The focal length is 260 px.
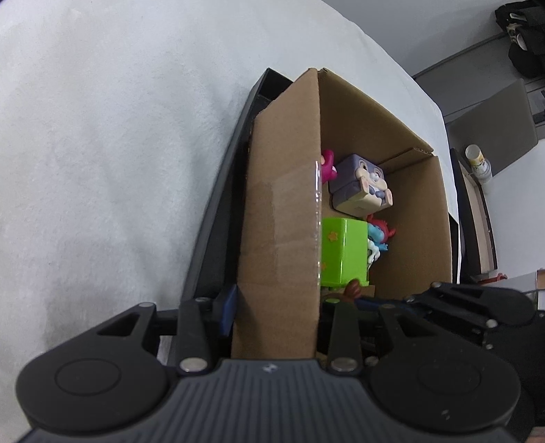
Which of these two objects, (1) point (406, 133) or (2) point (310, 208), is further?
(1) point (406, 133)

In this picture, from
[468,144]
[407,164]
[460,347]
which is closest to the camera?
[460,347]

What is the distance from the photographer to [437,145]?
0.487 m

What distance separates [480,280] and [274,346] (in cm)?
64.0

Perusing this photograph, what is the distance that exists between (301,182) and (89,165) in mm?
141

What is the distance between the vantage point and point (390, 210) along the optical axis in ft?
0.790

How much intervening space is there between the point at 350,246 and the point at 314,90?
0.105 meters

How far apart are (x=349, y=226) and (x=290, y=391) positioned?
142mm

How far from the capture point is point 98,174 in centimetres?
14.2

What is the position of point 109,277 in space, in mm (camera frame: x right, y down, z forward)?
(-102, 34, 134)

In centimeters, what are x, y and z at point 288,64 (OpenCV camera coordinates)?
(2.1, -19.5, 27.6)

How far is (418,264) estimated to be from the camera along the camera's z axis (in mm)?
202

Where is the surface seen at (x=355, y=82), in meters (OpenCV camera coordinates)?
(0.133, -0.222, 0.350)

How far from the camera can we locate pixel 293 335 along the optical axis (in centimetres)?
10.2

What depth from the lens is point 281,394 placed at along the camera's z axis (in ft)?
0.154

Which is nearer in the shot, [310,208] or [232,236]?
[310,208]

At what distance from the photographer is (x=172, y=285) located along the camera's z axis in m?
0.157

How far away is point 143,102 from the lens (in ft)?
0.554

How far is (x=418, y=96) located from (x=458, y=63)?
3.512ft

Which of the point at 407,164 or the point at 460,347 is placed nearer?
the point at 460,347

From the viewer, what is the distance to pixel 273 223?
0.434ft

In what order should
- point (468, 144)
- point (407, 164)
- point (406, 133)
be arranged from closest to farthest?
point (406, 133) < point (407, 164) < point (468, 144)
